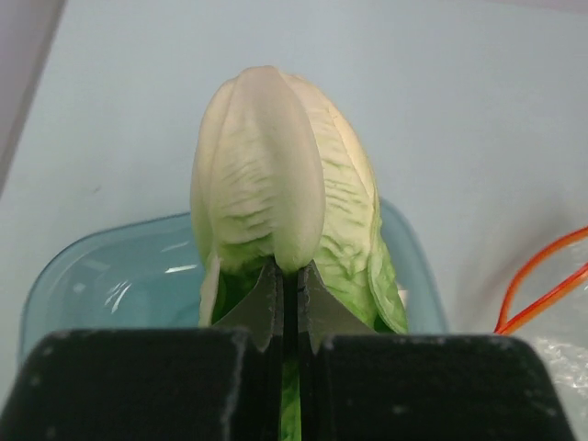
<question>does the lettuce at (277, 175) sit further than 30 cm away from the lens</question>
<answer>no</answer>
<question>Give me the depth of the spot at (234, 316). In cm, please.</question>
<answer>8.7 cm</answer>
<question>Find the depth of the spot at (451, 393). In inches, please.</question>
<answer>1.2 in</answer>
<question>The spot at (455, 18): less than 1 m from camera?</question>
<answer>yes</answer>
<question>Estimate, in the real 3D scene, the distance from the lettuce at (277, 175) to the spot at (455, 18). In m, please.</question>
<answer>0.542 m</answer>
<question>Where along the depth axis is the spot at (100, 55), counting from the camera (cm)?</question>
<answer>47.4 cm</answer>
